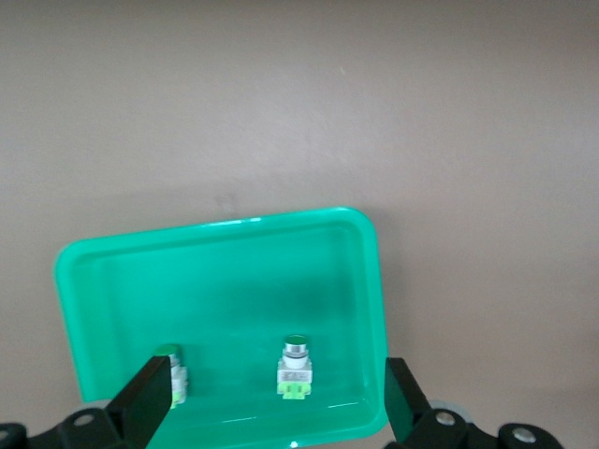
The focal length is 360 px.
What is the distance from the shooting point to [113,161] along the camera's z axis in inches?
14.99

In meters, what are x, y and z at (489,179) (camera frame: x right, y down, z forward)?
(0.207, -0.055, 0.401)

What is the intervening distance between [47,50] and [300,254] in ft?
1.092

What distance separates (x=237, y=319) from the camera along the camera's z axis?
16.22 inches

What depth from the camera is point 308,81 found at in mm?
378

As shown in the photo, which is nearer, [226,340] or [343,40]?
[343,40]

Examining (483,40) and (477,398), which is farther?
(477,398)

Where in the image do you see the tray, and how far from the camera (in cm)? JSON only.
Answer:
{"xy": [224, 234], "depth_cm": 37.5}

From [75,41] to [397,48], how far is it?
329 mm

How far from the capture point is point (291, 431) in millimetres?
410

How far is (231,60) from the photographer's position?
0.372 m

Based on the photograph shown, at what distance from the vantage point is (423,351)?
42.6 centimetres

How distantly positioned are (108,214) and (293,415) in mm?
311

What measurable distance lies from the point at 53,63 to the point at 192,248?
0.233 m

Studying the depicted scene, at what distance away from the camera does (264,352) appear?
0.419 m

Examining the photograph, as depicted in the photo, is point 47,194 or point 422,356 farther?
point 422,356

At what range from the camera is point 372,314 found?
1.273 feet

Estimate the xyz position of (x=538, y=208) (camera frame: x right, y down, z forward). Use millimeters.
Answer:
(268, -23, 407)
